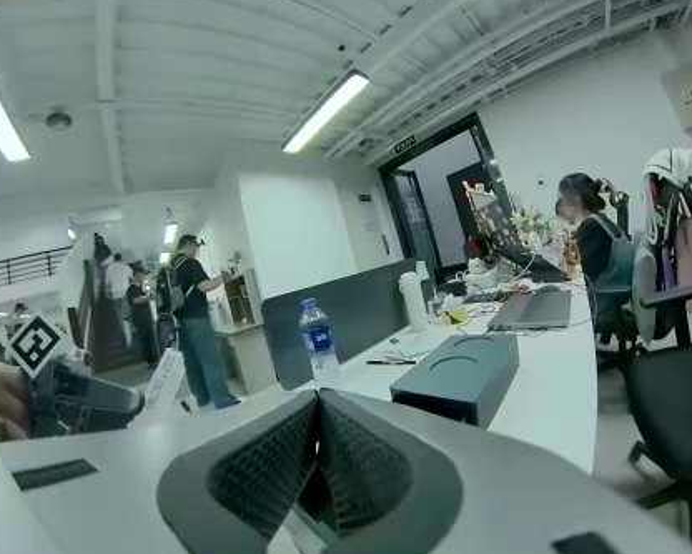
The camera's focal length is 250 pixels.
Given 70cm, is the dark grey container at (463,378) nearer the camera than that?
yes
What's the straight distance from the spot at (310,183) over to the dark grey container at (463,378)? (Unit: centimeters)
about 313.7cm
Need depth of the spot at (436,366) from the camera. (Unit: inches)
about 16.8in
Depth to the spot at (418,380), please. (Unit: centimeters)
about 40.2cm
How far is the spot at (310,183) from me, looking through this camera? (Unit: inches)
about 122.5in
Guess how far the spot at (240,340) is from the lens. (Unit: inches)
about 99.2in
